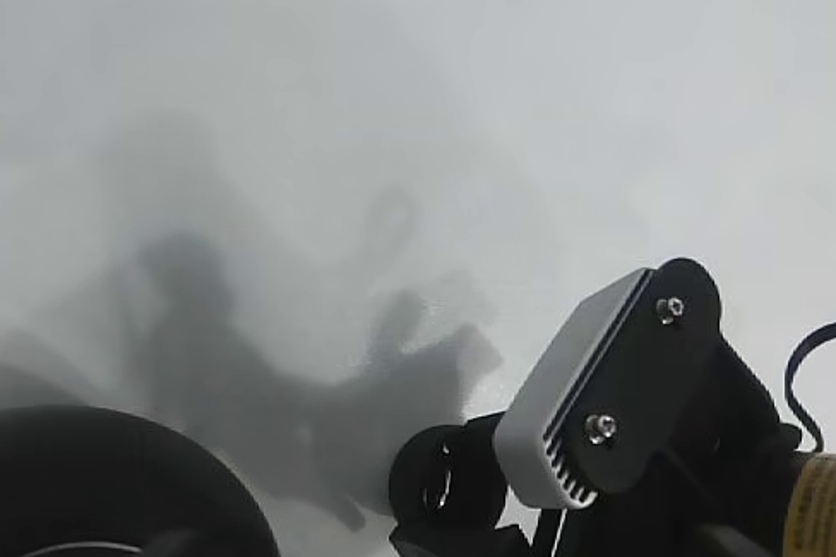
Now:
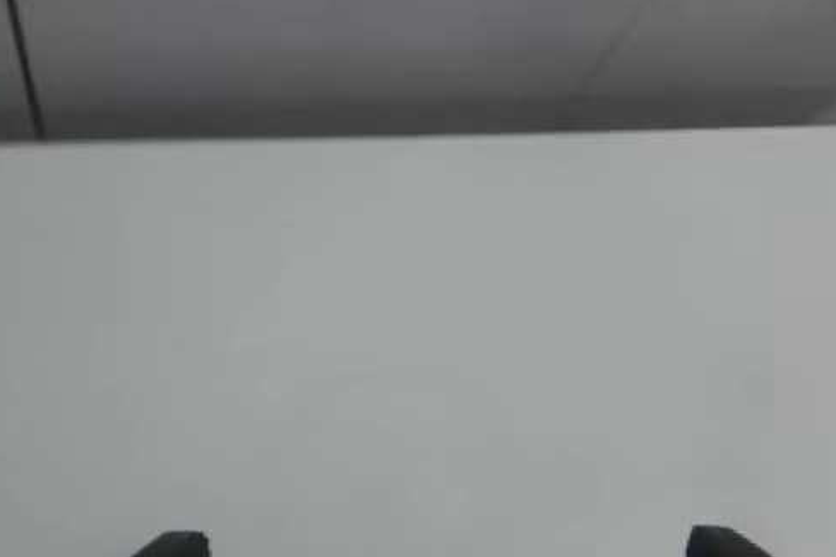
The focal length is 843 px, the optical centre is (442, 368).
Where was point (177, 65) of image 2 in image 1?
out of view
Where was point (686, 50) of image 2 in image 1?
out of view
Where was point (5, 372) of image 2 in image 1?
out of view
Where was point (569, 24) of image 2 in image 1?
out of view
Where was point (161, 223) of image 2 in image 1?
out of view
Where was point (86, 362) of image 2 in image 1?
out of view
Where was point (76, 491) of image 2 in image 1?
out of view
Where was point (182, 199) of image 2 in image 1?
out of view
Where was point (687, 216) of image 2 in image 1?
out of view
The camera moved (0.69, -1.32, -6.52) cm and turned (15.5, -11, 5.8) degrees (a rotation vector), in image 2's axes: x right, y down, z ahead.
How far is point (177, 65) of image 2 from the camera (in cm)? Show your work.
In image 1: out of view, so can't triangulate
Estimated depth ≈ 50.6 cm
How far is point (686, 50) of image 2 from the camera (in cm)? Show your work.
In image 1: out of view, so can't triangulate
Estimated depth ≈ 60.8 cm
